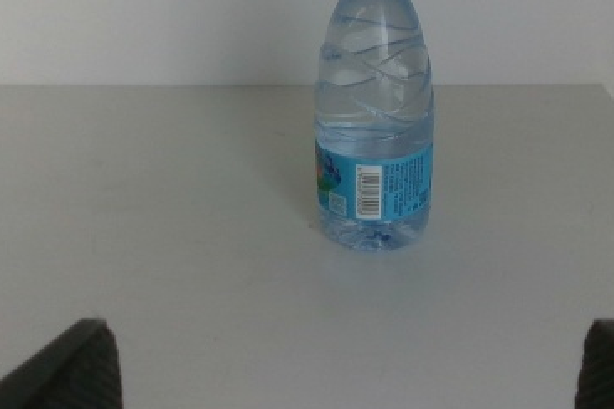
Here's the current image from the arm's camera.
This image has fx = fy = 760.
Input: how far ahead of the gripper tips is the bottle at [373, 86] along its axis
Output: Around 0.257 metres
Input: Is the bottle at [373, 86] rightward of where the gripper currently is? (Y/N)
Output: Y
